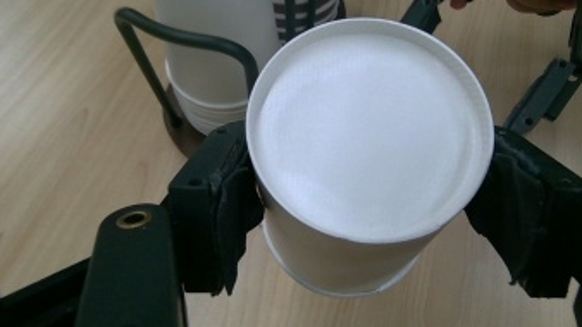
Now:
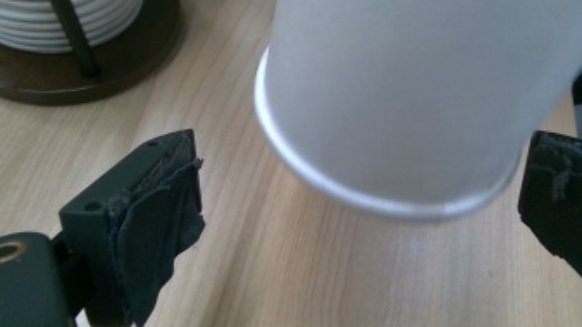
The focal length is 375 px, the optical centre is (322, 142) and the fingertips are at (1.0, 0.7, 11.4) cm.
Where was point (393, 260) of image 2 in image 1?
[463, 279]
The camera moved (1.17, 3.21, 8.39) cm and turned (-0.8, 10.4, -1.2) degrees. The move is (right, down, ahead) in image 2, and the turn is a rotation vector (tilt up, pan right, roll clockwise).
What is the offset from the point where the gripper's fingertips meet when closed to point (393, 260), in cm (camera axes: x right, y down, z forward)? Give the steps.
In image 1: (463, 279)
Lens distortion: small
Without the rotation = (463, 279) rotated by (0.8, -10.4, 1.2) degrees = (386, 269)
Parallax in y = 269 - 260 = 9 px, too small to triangulate
Depth ~ 17.6 cm
Right of the camera = (x - centre x) * depth / focal length = (393 - 322) * 17.6 / 375 = 3.3 cm
Down from the camera = (y - centre y) * depth / focal length = (260 - 142) * 17.6 / 375 = 5.5 cm
Offset = (right, down, depth) - fingertips = (3.3, 5.5, 17.6) - (1.0, 0.7, 11.4) = (2.3, 4.8, 6.2) cm
Between the fingers? no
